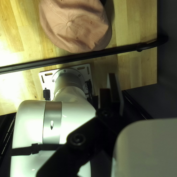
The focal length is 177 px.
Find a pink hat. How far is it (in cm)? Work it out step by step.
Pixel: (75, 21)
Edges: (41, 24), (108, 24)
Size in the image = 108 − 41 = 67 px
Real size ≈ 18.4 cm
Distance = focal length × real size / size in the image = 177 × 18.4 / 67 = 48.6 cm
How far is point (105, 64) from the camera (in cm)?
66.7
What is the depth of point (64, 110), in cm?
37.3
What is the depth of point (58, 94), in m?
0.46
